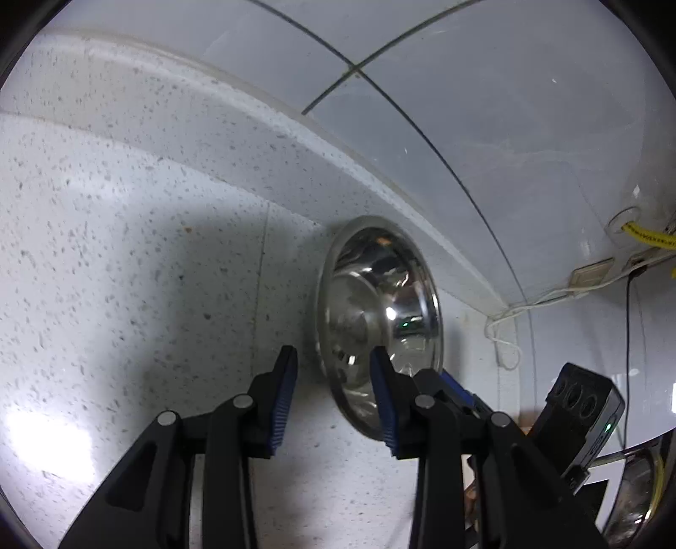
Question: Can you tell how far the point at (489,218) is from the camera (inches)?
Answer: 6.0

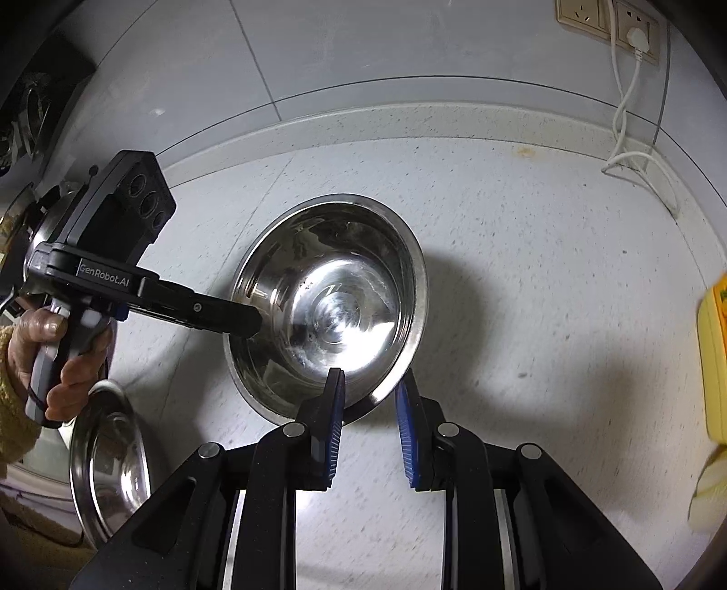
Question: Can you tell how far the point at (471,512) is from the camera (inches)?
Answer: 1.8

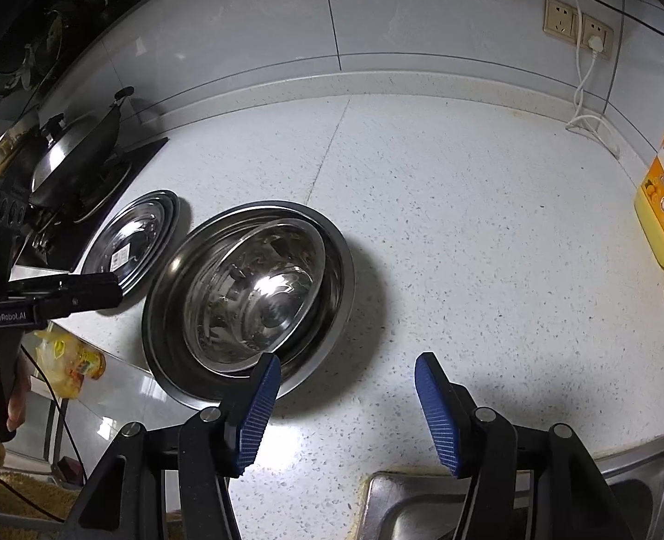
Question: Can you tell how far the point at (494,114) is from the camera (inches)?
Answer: 16.4

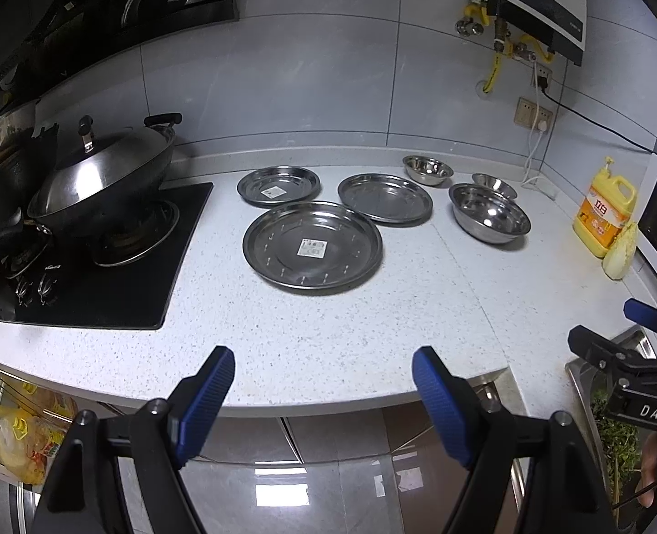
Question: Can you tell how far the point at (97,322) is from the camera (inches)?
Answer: 11.8

